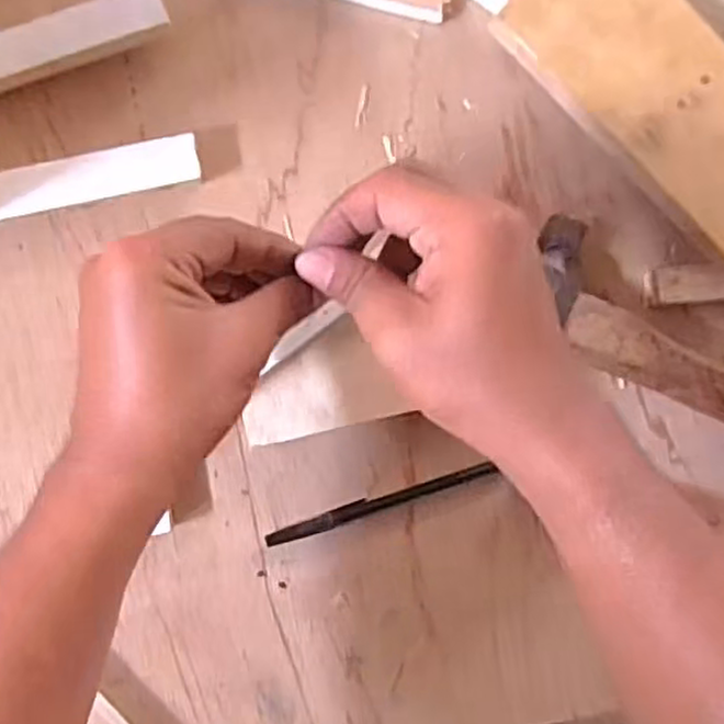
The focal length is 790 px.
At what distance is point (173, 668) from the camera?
43.4cm

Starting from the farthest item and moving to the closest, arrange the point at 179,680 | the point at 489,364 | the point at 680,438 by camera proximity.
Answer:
the point at 680,438
the point at 179,680
the point at 489,364

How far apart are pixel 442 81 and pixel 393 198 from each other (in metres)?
0.198

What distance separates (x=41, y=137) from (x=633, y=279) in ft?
1.173

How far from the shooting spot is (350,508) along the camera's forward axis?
1.494 feet

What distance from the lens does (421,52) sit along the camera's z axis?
48.2cm

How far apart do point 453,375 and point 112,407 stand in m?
0.133

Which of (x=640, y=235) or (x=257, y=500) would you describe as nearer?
(x=257, y=500)

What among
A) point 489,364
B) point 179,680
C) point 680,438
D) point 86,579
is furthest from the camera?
point 680,438

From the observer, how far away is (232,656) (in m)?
0.439

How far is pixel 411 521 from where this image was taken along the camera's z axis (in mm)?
459

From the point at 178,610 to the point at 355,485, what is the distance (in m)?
0.124

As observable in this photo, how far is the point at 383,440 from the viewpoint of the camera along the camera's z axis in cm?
46.1

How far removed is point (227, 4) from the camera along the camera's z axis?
46.8cm

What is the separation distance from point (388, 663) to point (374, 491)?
98 millimetres

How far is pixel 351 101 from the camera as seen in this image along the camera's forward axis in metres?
0.476

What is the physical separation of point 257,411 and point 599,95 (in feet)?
0.843

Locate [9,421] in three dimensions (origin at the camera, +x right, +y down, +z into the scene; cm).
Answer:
(-20.3, 3.4, 43.2)

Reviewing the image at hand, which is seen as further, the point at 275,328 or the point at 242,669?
the point at 242,669

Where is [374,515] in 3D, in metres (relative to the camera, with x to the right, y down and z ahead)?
(0.006, 0.089, 0.457)

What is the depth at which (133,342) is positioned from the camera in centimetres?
29.7

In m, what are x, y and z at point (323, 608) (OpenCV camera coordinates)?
(-0.023, 0.142, 0.449)

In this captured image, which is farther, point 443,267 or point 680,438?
point 680,438
